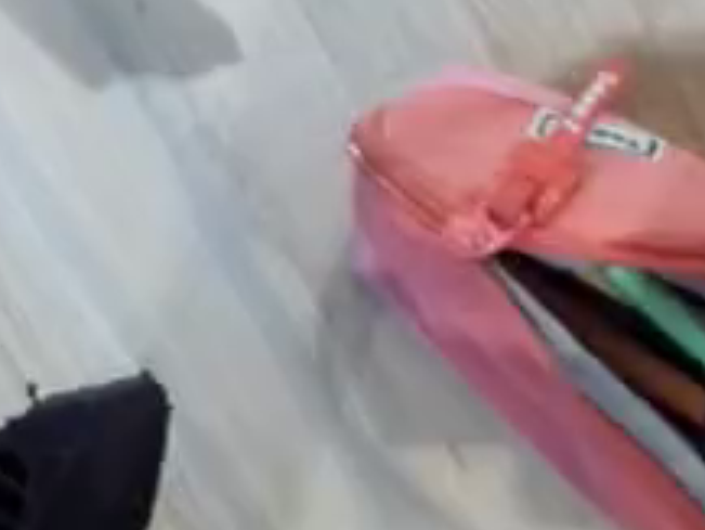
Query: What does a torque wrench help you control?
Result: How tightly a bolt is turned.
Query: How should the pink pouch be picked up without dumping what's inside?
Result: Keep it upright and grip gently.
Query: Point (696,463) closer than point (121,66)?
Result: yep
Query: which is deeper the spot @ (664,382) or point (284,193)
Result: point (284,193)
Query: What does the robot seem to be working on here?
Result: It seems to be handling or reaching toward an open zippered pouch.
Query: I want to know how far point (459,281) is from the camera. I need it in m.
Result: 0.303m
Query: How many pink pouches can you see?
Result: There is one pink pouch.
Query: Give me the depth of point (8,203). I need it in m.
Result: 0.425m
